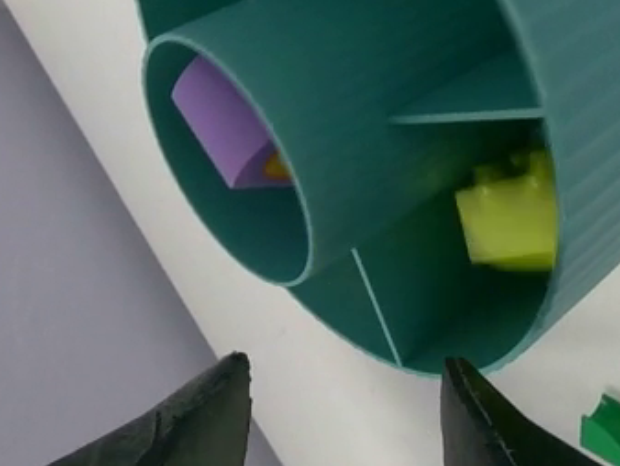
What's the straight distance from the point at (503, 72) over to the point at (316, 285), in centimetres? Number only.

10.3

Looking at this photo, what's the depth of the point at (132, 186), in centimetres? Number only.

64.2

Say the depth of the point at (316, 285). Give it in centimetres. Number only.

22.9

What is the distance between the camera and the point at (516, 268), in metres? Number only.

0.198

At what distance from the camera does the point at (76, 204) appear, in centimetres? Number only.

70.8

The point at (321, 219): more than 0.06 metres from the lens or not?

Yes.

